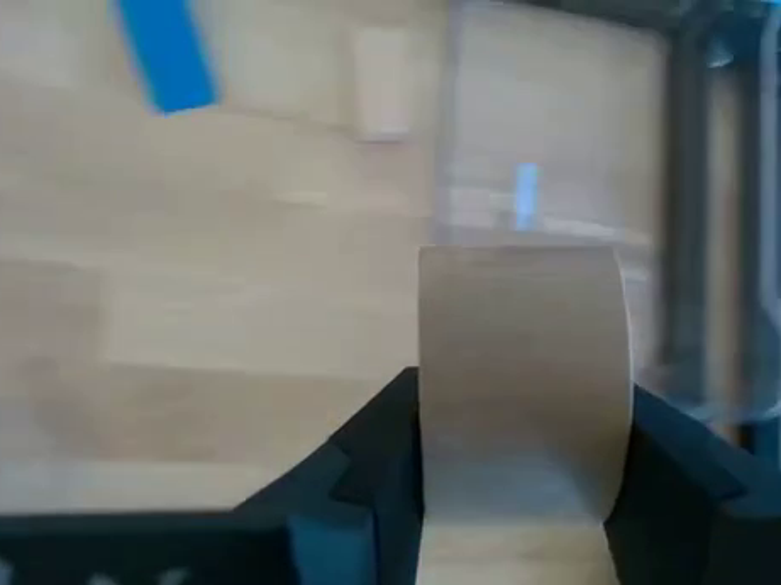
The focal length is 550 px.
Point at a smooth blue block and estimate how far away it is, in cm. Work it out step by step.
Pixel: (188, 92)
Endpoints: (135, 61), (200, 41)
Apparent span = sqrt((200 - 135)^2 + (61 - 41)^2) = 68 px
Actual span: about 3.7 cm
Distance from the camera = focal length * actual span / apparent span = 550 * 3.7 / 68 = 29.9 cm
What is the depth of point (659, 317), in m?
0.365
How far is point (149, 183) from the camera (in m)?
0.297
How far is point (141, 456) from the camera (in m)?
0.282
